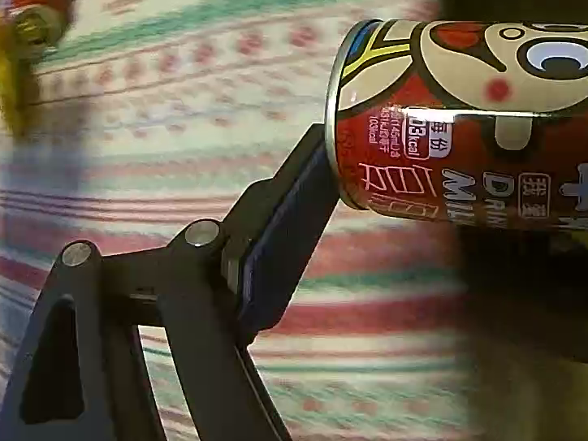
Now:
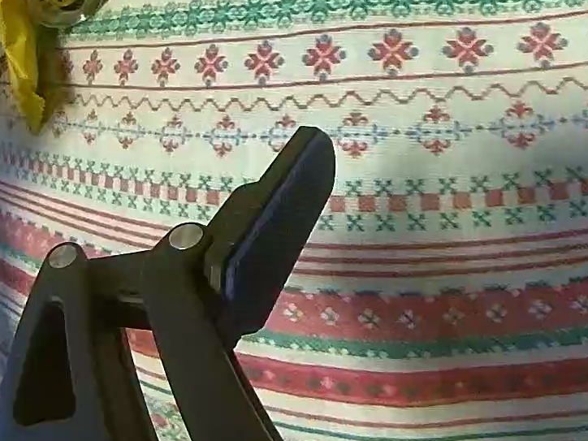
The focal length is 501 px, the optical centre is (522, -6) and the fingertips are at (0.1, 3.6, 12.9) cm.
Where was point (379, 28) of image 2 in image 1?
[242, 27]
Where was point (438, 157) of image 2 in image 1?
[278, 124]
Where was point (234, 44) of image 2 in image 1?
[148, 53]
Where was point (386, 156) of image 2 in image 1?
[242, 125]
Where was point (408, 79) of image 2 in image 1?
[260, 64]
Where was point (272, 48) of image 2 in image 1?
[171, 52]
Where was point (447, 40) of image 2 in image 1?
[289, 31]
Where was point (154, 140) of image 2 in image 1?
[99, 134]
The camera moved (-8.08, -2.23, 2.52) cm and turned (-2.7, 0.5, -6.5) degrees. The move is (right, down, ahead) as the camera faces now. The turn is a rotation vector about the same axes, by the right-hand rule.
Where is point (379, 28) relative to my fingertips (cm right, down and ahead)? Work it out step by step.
In image 1: (242, 27)
Lens distortion: too large to triangulate
Depth ≈ 18.6 cm
Right of the camera ≈ -5.5 cm
Down from the camera ≈ 1.3 cm
Offset = (right, down, depth) - fingertips = (-5.5, 1.3, 18.6) - (0.1, 3.6, 12.9) = (-5.6, -2.3, 5.7) cm
If I closed now, would that point be between the fingertips? no
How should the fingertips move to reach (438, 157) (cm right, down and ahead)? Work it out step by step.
In image 1: (278, 124)
Lens distortion: too large to triangulate
Depth ≈ 16.5 cm
Right of the camera ≈ -2.9 cm
Down from the camera ≈ 5.6 cm
Offset = (right, down, depth) - fingertips = (-2.9, 5.6, 16.5) - (0.1, 3.6, 12.9) = (-3.0, 2.0, 3.6) cm
If I closed now, would that point be between the fingertips? no
